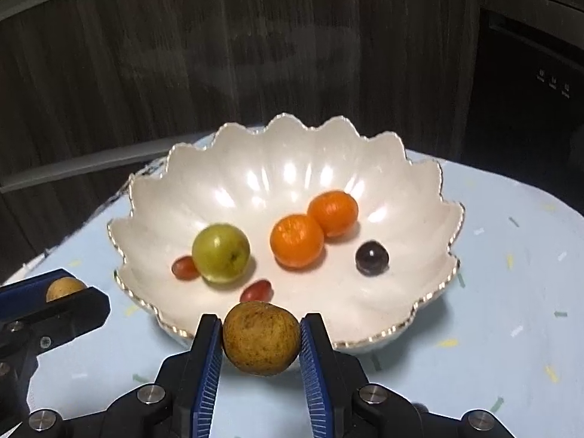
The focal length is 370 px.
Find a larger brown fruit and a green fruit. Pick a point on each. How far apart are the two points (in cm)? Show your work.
Larger brown fruit: pixel (259, 332), depth ≈ 10.6 cm
Green fruit: pixel (219, 248), depth ≈ 28.2 cm
Gap across the image ≈ 3.4 cm
Depth gap = 28.2 - 10.6 = 17.6 cm
Total distance = sqrt(gap across the image^2 + depth gap^2) = sqrt(3.4^2 + 17.6^2) = 17.9 cm
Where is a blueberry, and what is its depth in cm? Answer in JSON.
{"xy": [372, 256], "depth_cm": 28.7}
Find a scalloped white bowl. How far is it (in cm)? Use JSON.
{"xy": [249, 178], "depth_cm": 39.2}
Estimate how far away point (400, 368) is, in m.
0.235
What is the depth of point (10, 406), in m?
0.073
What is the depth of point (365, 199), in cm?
35.5
